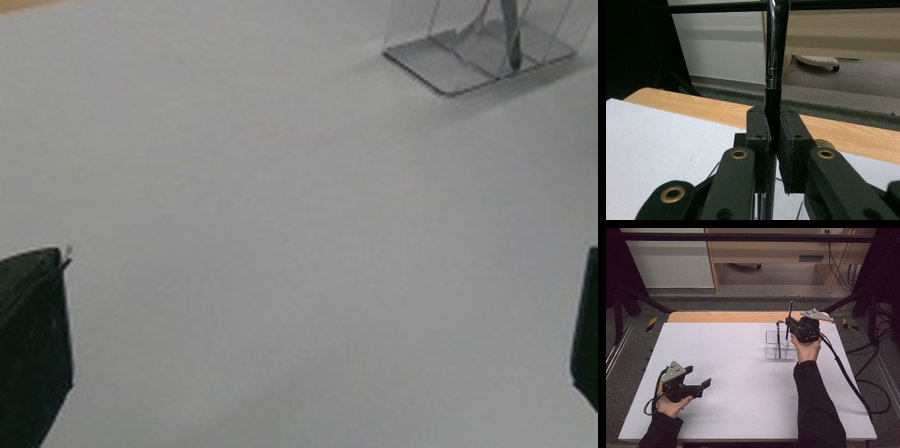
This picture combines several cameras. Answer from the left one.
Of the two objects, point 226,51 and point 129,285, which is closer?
point 129,285

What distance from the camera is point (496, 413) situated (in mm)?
204

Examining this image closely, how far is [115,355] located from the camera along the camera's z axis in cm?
20.0

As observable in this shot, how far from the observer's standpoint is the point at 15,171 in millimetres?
259

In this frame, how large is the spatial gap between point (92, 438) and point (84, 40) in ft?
0.81

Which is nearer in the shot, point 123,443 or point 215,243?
point 123,443

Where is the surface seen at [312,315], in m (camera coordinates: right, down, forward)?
(0.005, 0.034, 0.224)

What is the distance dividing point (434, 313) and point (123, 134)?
0.543 feet

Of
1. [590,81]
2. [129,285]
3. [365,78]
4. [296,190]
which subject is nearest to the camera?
[129,285]

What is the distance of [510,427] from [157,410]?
0.12 metres

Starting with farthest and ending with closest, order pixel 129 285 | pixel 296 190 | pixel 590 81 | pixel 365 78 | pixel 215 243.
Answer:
pixel 590 81
pixel 365 78
pixel 296 190
pixel 215 243
pixel 129 285

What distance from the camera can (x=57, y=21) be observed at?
0.36 m

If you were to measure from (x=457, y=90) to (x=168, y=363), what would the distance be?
0.23m

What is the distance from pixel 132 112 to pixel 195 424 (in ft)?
0.57

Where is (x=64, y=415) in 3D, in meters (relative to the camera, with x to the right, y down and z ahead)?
(-0.073, 0.060, 0.182)

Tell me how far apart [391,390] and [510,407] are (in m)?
0.04

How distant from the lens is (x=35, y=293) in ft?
0.27

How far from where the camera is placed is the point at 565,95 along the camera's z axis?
364 millimetres

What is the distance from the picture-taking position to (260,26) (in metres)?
0.38

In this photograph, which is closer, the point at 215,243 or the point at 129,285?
the point at 129,285

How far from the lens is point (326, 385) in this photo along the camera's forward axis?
0.666 feet

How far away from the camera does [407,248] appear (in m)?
0.26

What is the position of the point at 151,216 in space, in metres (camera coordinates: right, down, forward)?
(-0.062, -0.003, 0.250)
